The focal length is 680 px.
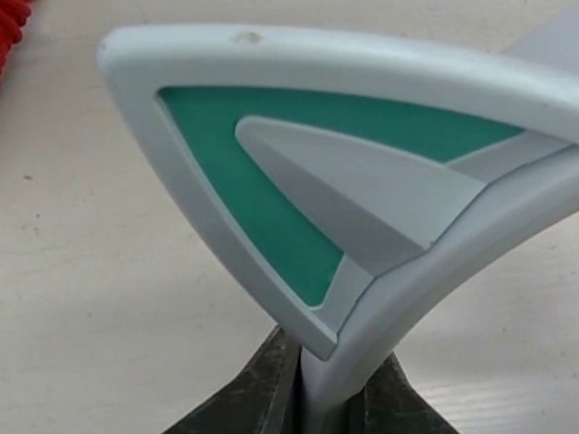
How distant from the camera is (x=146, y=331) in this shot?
0.32 m

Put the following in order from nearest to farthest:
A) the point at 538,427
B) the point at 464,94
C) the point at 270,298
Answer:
the point at 464,94 → the point at 270,298 → the point at 538,427

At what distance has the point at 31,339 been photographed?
0.32m

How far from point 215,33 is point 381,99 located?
1.7 cm

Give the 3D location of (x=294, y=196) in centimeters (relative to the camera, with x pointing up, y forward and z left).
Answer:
(0.2, 7.9, -0.1)

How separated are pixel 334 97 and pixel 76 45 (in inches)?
10.97

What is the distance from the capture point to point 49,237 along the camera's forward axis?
320mm

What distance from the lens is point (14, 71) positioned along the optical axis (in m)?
0.32

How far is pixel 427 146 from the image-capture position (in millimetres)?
73

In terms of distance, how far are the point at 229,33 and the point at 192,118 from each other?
0.01m

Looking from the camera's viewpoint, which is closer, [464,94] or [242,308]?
[464,94]

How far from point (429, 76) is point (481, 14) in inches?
10.84

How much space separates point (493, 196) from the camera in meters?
0.07

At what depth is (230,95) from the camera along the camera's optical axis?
70mm

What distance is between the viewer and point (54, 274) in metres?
0.32

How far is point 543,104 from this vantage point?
66 millimetres

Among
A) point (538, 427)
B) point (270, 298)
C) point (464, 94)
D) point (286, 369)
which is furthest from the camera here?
point (538, 427)

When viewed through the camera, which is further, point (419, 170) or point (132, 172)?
point (132, 172)

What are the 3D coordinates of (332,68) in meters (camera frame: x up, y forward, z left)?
(0.014, 0.066, -0.004)

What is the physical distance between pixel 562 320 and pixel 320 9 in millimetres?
185

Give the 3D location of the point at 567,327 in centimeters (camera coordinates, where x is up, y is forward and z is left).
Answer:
(-5.3, 31.1, -13.4)

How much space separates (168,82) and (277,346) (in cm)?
6.6

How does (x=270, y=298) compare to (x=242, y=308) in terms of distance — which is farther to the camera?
(x=242, y=308)
